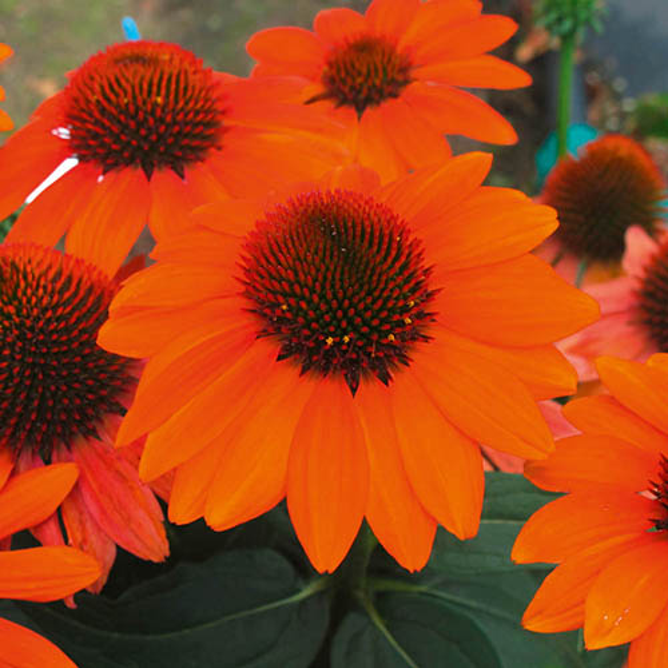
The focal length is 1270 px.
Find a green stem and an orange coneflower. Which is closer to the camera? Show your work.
Green stem: at (564, 91), depth ≈ 37.4 cm
Orange coneflower: at (348, 354), depth ≈ 21.3 cm
Compare the depths: 21.3 < 37.4
Answer: orange coneflower
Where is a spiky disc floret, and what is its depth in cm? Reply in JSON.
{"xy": [338, 283], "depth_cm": 21.3}
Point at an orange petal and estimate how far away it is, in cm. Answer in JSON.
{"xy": [327, 476], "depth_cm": 19.9}
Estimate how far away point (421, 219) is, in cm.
22.1
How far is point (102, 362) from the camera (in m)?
0.23
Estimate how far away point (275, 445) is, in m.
0.20
